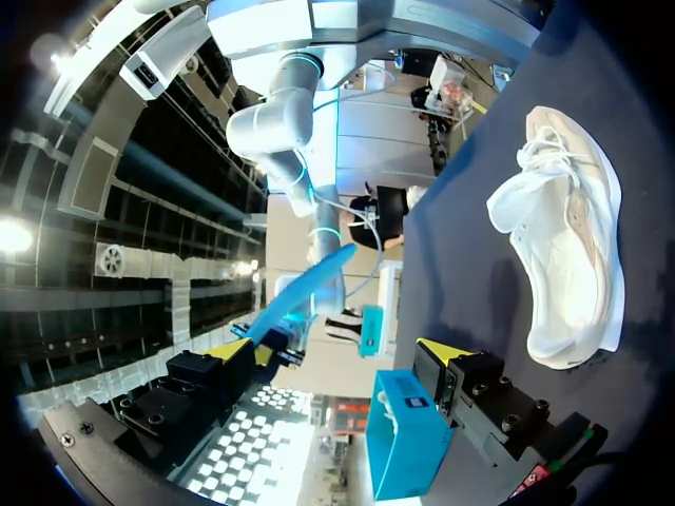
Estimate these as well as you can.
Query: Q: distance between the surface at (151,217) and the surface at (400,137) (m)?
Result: around 4.39 m
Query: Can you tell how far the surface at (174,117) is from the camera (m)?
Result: around 2.92 m
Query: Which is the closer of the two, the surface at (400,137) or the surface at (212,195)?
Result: the surface at (400,137)
